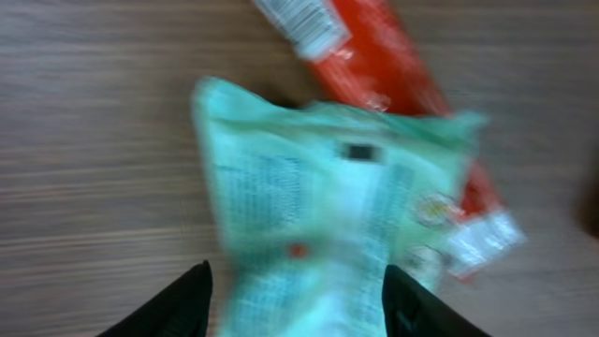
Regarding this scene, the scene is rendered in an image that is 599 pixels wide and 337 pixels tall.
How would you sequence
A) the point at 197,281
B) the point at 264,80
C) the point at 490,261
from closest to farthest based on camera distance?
the point at 197,281 < the point at 264,80 < the point at 490,261

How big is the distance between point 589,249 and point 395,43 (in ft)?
0.459

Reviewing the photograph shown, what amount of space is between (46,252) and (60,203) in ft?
0.073

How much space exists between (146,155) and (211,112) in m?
0.030

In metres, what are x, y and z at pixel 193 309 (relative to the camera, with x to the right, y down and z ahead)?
(-0.027, 0.037, 0.079)

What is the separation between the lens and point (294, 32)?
96mm

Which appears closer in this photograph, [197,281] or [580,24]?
[197,281]

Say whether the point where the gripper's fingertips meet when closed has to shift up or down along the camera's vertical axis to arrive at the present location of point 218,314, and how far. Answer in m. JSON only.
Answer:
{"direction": "down", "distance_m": 0.029}

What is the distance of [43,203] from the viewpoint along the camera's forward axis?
0.353 feet

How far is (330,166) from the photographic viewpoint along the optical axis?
0.099 m

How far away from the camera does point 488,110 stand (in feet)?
0.373

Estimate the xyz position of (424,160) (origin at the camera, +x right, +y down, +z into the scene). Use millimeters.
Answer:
(43, -2, 101)

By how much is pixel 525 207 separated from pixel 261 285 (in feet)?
0.385

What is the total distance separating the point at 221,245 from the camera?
0.121m

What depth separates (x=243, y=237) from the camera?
106 mm

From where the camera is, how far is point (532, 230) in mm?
136

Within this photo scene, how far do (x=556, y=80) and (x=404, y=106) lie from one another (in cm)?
6.1

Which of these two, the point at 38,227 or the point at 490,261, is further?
the point at 490,261

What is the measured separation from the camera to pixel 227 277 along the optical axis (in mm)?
127

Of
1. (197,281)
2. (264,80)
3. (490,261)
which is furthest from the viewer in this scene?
(490,261)

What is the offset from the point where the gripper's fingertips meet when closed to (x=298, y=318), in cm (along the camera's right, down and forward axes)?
(0.1, 2.0, 1.6)

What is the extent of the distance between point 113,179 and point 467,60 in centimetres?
13.2

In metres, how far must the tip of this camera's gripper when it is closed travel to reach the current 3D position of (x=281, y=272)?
0.014

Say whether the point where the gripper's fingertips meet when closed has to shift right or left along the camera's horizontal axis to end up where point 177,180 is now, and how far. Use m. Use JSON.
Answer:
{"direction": "left", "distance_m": 0.043}

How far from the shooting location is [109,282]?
12.1cm

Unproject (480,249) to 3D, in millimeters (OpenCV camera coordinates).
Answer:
(83, 37, 136)
